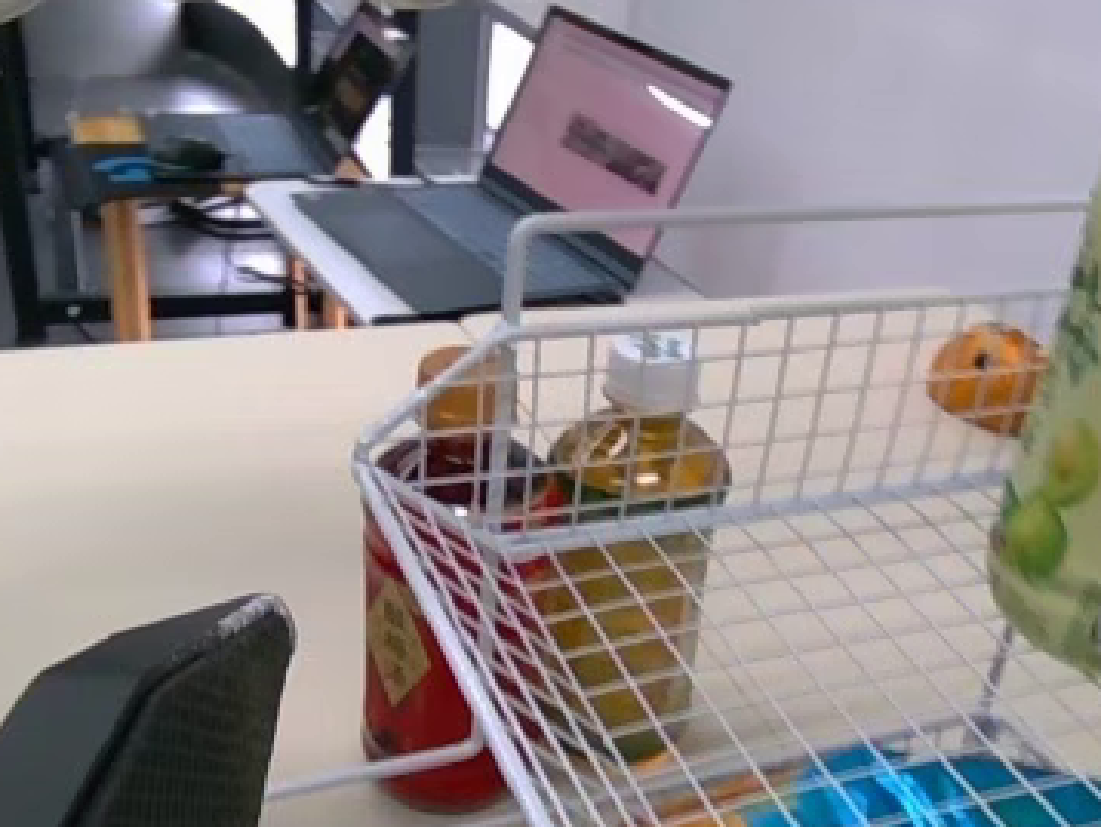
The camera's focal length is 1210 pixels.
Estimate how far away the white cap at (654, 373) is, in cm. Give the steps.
Actual size ~ 2.8 cm
Edges: (607, 373), (696, 373)
Apparent size = 696 - 607 = 89 px
Depth = focal length * actual size / apparent size = 1210 * 2.8 / 89 = 38.1 cm
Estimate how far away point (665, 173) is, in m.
1.084
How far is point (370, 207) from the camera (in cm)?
117.9
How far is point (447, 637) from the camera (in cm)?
20.8
